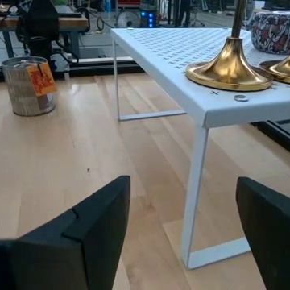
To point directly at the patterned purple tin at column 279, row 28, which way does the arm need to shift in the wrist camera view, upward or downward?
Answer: up
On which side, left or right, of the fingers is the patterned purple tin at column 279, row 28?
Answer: right
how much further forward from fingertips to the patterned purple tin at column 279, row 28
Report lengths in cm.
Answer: 20.7cm
